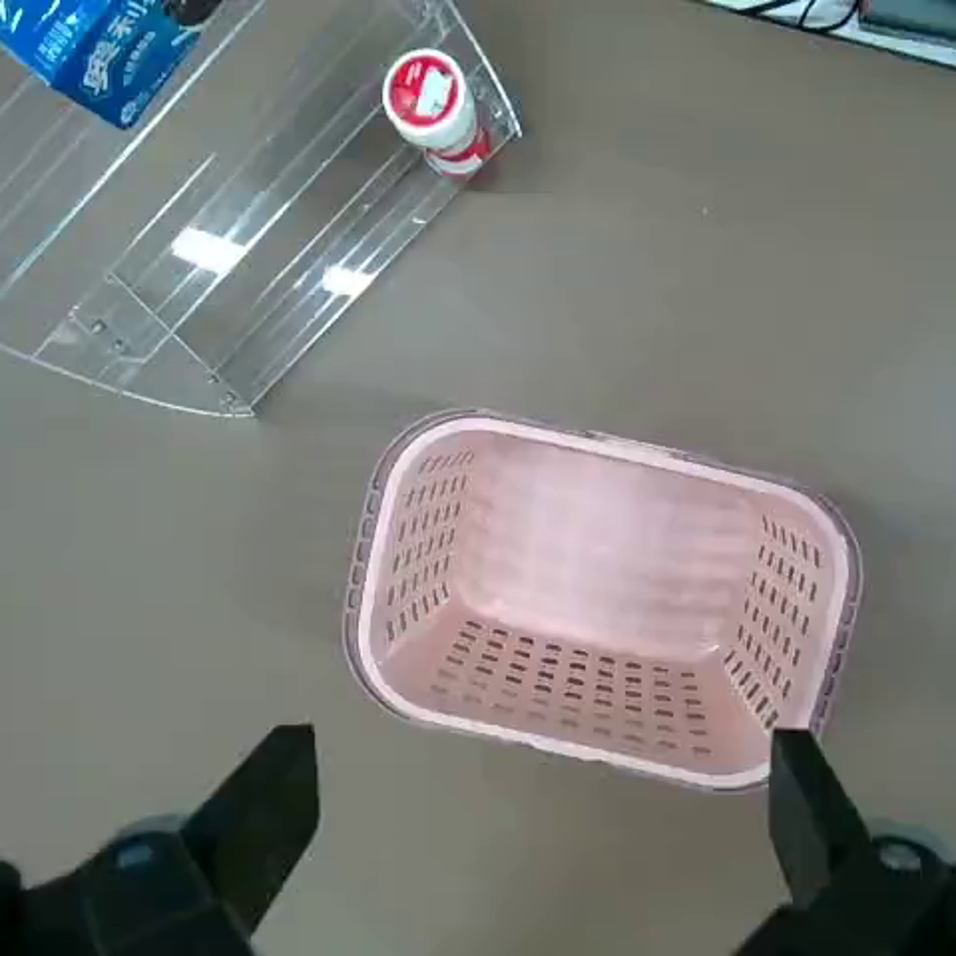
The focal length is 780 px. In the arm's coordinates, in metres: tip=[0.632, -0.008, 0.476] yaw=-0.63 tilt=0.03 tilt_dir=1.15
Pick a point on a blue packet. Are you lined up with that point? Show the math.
Blue packet: at (88, 42)
Going straight down, the gripper lands at: (592, 497)
Offset right in the picture ≈ -0.230 m
Offset up in the picture ≈ 0.239 m
Picture right, in the arm's axes = (cos(yaw), sin(yaw)) = (cos(-0.63), sin(-0.63)) = (0.808, -0.589)
Picture up, in the arm's axes = (-sin(yaw), cos(yaw)) = (0.589, 0.808)
Move = offset right × picture right + offset up × picture up = -0.230 × (0.808, -0.589) + 0.239 × (0.589, 0.808) = (-0.045, 0.329) m
Goal = tip + move = (0.632, -0.008) + (-0.045, 0.329) = (0.587, 0.321) m
Length of the move = √((-0.045)² + 0.329²) = 0.332 m
Lined up (within 0.02 m)? 0.332 ≥ 0.02, so no
